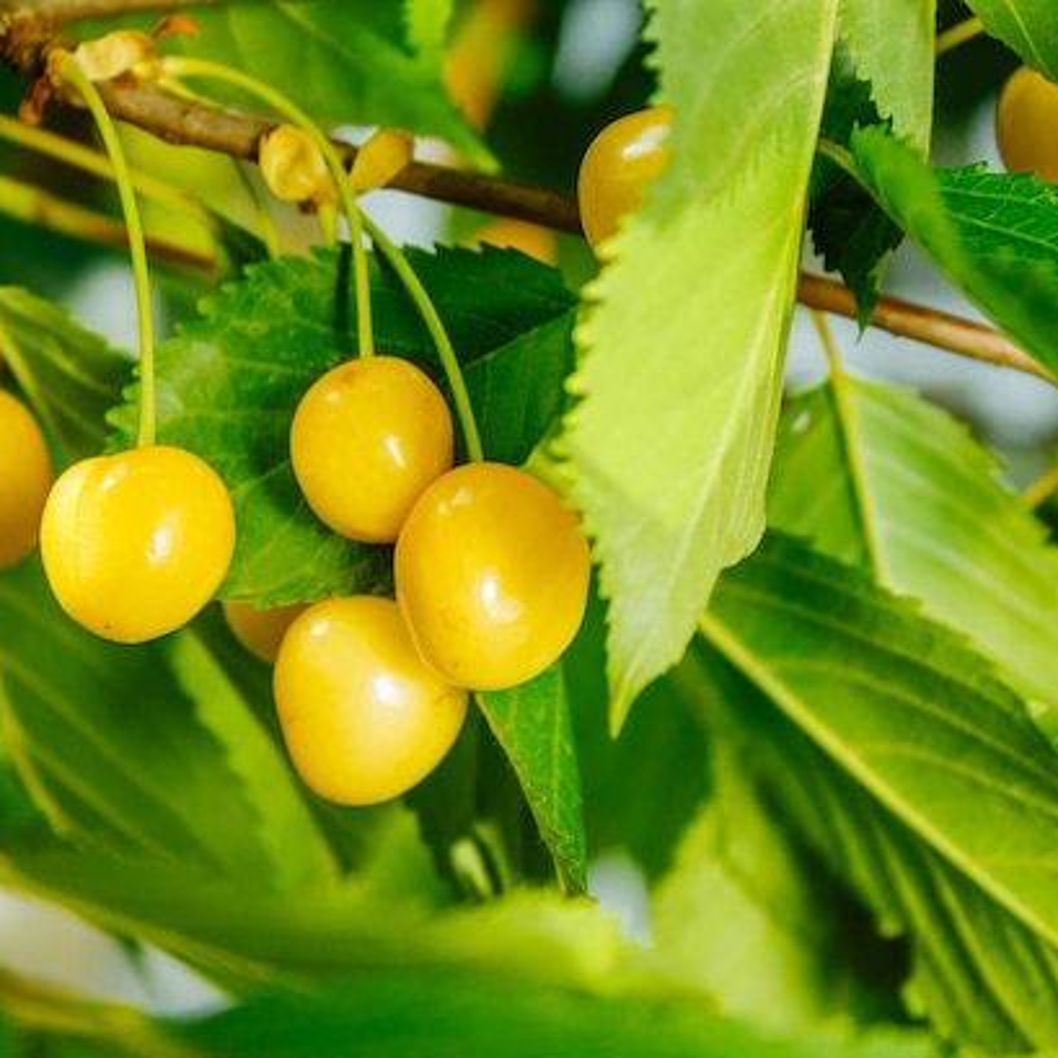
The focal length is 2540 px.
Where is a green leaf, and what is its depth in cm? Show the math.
Position in the image: (332, 927)
Edges: (16, 870), (632, 958)
Size in pixels = sqrt((632 - 16)^2 + (958 - 870)^2) = 622 px
True size ≈ 5.3 cm
Depth = focal length * true size / size in pixels = 2540 * 5.3 / 622 = 21.6 cm
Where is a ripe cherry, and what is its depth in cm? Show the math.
Position in the image: (492, 575)
Edges: (487, 464), (495, 686)
Size in pixels = sqrt((495 - 487)^2 + (686 - 464)^2) = 222 px
True size ≈ 2.1 cm
Depth = focal length * true size / size in pixels = 2540 * 2.1 / 222 = 24.0 cm
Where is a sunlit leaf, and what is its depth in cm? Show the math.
Position in the image: (309, 340)
Edges: (205, 459), (562, 288)
Size in pixels = sqrt((562 - 205)^2 + (459 - 288)^2) = 396 px
True size ≈ 4.0 cm
Depth = focal length * true size / size in pixels = 2540 * 4.0 / 396 = 25.7 cm
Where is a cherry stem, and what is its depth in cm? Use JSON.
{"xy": [9, 135], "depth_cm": 29.9}
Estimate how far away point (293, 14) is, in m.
0.31
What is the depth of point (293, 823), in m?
0.33
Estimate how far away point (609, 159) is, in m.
0.25
